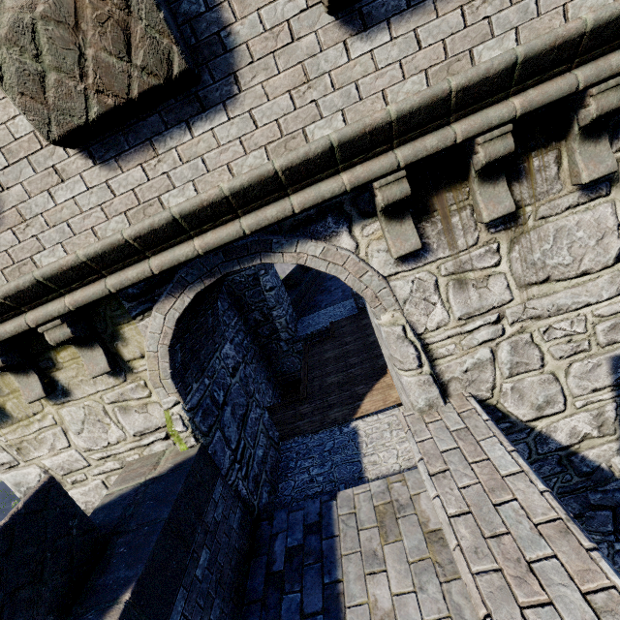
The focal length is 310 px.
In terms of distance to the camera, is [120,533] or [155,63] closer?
[155,63]

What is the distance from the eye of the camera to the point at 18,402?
426 cm

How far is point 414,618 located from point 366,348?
261 inches

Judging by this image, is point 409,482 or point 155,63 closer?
point 155,63

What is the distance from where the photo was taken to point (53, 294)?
3.36m

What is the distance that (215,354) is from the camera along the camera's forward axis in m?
5.51

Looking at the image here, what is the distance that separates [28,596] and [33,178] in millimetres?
3556

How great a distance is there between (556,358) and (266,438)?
5.03 m

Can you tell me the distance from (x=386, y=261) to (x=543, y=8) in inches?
92.5

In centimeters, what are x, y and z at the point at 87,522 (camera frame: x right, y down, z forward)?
(-223, 213, 310)

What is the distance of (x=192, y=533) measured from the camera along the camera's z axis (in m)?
3.51

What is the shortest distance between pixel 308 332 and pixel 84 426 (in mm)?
8768

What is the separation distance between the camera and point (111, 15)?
2.15 meters

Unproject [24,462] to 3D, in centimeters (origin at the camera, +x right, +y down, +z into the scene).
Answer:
(-423, 226, 460)

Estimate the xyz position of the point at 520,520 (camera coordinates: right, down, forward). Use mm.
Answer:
(1742, 1742, 2562)

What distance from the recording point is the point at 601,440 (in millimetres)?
4352

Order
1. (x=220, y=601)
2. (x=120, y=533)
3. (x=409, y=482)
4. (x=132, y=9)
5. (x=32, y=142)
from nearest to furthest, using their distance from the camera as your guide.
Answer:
(x=132, y=9), (x=32, y=142), (x=120, y=533), (x=220, y=601), (x=409, y=482)

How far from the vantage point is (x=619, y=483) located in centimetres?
446

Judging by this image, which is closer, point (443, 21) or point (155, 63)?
point (155, 63)

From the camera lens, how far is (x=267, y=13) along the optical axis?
2.48 meters

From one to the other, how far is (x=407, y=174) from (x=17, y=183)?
3.80 metres

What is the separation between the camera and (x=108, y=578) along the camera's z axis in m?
2.83

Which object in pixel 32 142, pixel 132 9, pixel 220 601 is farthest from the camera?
pixel 220 601
